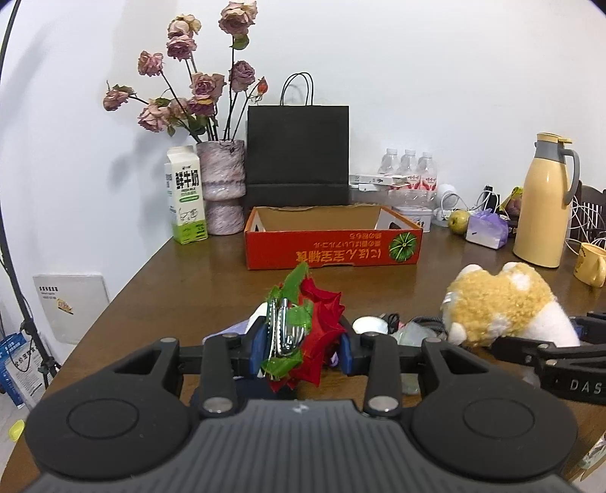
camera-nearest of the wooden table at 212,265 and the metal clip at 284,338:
the metal clip
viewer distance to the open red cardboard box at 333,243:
49.0 cm
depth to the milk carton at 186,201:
62.3 cm
